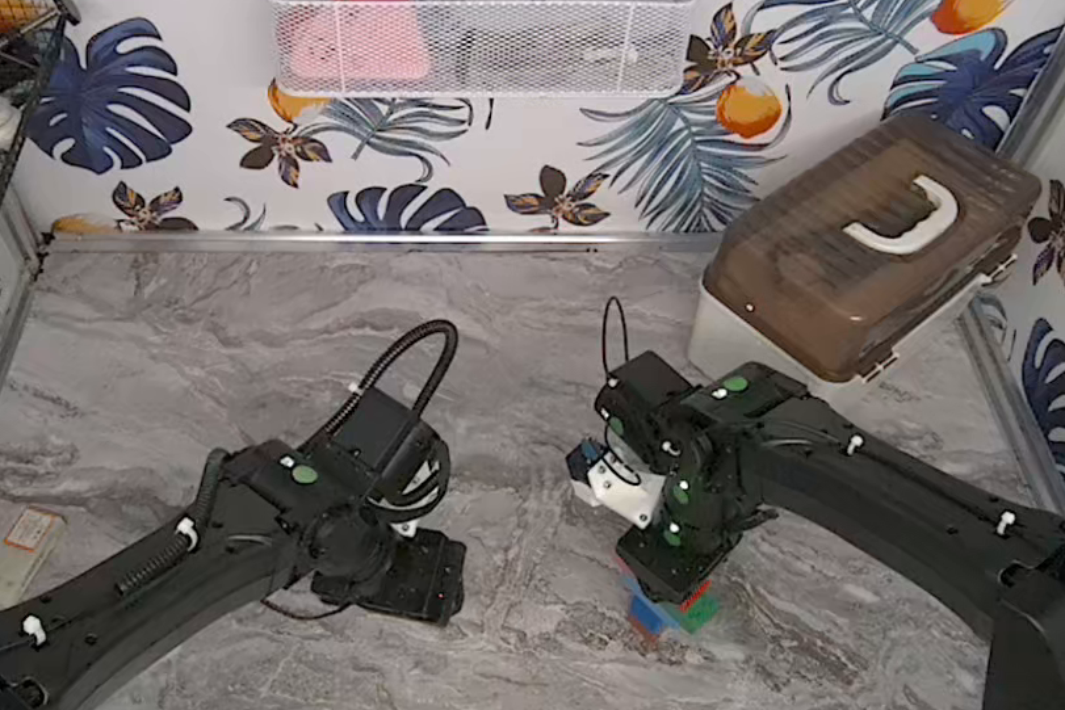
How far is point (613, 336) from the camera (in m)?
1.158
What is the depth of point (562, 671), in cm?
89.9
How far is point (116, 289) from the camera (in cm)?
119.3
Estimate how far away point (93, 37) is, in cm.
105.4
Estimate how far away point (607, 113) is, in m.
1.137
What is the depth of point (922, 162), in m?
1.029
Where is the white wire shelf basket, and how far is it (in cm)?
(507, 9), 103.5 cm
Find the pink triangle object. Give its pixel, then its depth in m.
(355, 34), 0.899 m
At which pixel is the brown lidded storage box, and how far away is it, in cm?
(863, 259), 92.7 cm
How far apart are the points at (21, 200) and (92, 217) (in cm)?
8.6
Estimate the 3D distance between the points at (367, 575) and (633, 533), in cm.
22.2
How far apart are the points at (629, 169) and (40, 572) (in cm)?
80.0
